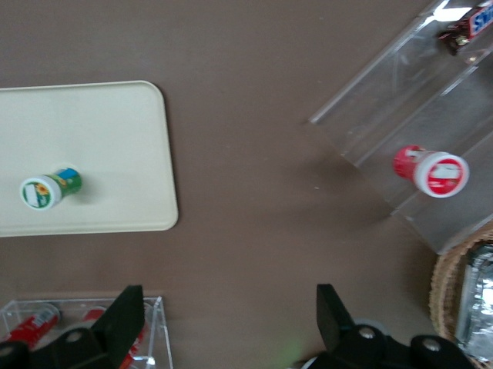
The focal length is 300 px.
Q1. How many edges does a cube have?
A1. A cube has twelve edges.

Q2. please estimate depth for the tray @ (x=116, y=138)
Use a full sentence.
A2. By my estimate, the tray @ (x=116, y=138) is 516 mm from the camera.

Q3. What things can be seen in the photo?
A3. There is a pale tray, a green container with a white lid, a red container with a white lid, clear plastic bins, some red items, a wrapped snack, a woven basket holding a shiny silver package, and black gripper fingers on a brown surface.

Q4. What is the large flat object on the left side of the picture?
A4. It is a cream-colored tray with rounded corners.

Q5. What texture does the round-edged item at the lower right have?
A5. It has a woven, wicker-like texture.

